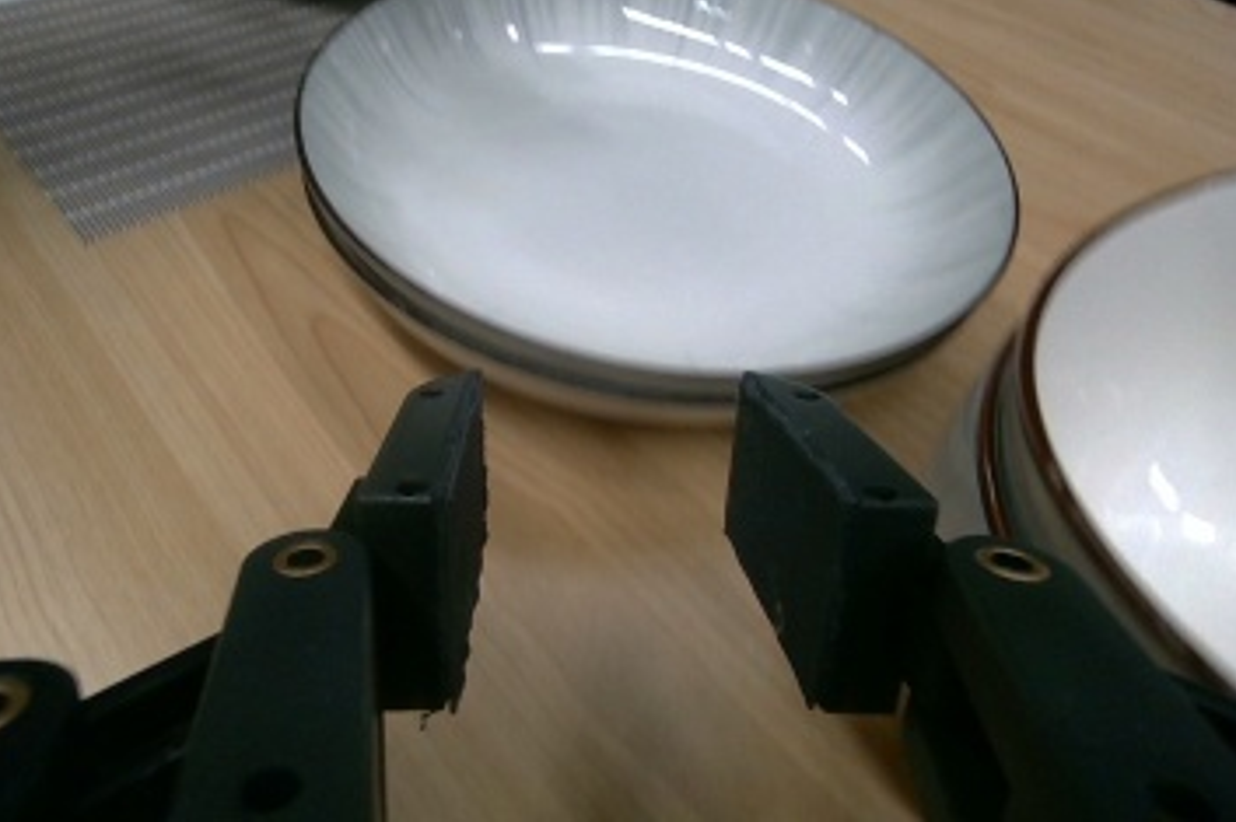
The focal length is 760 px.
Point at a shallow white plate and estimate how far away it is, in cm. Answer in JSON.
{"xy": [663, 187], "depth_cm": 22.7}
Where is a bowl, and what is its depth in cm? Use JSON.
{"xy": [1122, 438], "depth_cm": 9.2}
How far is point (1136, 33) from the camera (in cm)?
35.0
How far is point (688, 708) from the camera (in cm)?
14.1
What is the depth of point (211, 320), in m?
0.192
